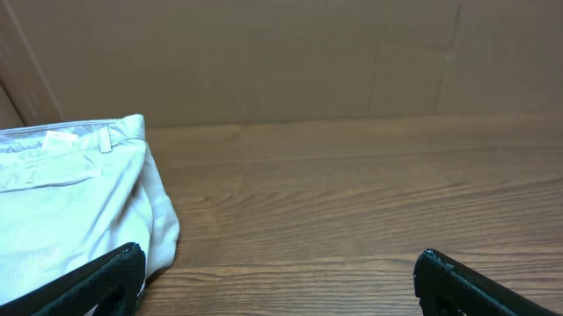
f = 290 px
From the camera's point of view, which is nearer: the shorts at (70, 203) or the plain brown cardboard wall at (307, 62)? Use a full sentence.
In the depth comparison of the shorts at (70, 203) and the plain brown cardboard wall at (307, 62), the closer one is the shorts.
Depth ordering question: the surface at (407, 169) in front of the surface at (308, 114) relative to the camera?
Yes
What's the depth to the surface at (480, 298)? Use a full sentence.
Along the camera's viewing axis, the surface at (480, 298) is 66 millimetres out.
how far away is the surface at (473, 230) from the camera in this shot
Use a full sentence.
The z-distance from the camera to the surface at (473, 230) is 328 millimetres.
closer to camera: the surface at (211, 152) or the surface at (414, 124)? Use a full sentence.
Depth-wise, of the surface at (211, 152) and the surface at (414, 124), the nearer is the surface at (211, 152).
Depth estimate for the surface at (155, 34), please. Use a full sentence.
From the viewpoint of this photo, the surface at (155, 34) is 525 millimetres away.
